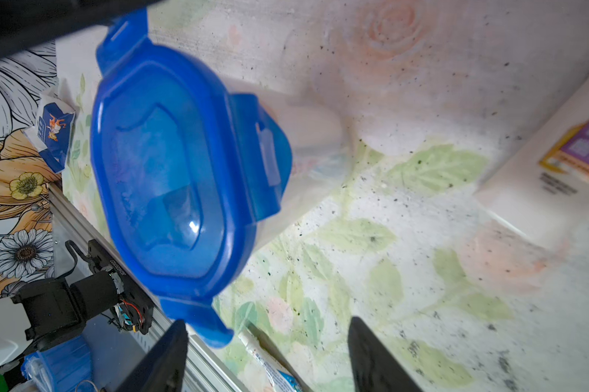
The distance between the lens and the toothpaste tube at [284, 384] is 26 cm.
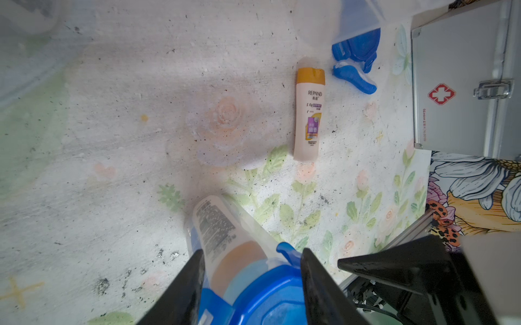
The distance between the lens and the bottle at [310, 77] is 24 cm.
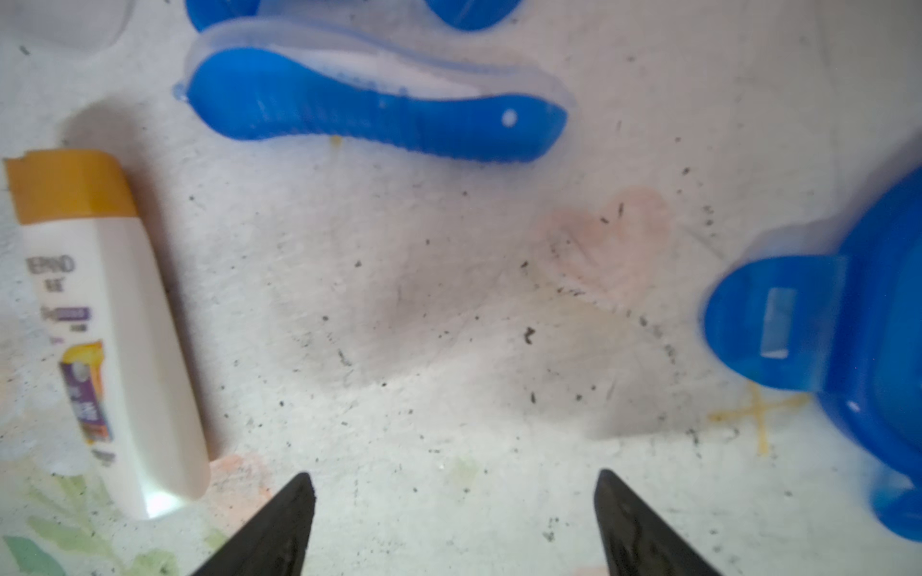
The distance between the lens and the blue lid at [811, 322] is 8 cm.
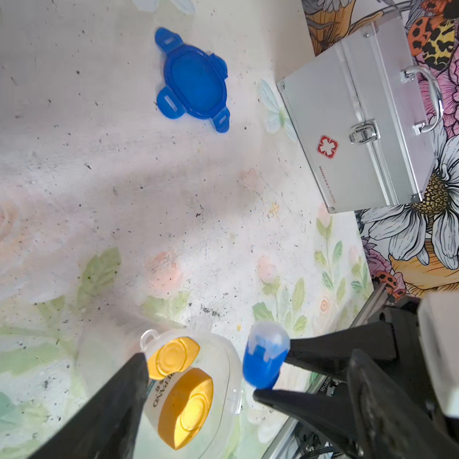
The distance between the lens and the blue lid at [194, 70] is 33 cm.
